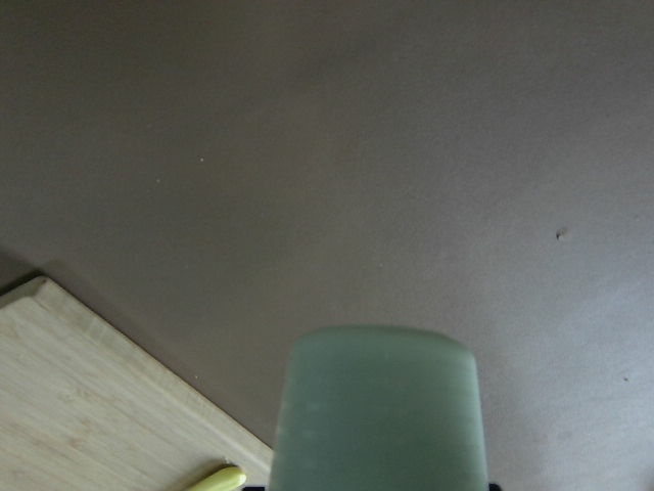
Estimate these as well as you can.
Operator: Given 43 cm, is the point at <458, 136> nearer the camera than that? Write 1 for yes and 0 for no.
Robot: 1
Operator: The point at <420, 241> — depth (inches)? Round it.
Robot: 9 in.
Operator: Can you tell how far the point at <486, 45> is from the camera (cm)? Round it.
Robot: 17 cm.
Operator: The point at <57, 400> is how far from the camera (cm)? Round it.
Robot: 29 cm.
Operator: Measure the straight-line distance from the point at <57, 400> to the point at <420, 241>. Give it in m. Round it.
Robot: 0.24 m.
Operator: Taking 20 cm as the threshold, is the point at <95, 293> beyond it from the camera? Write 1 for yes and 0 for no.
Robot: 1
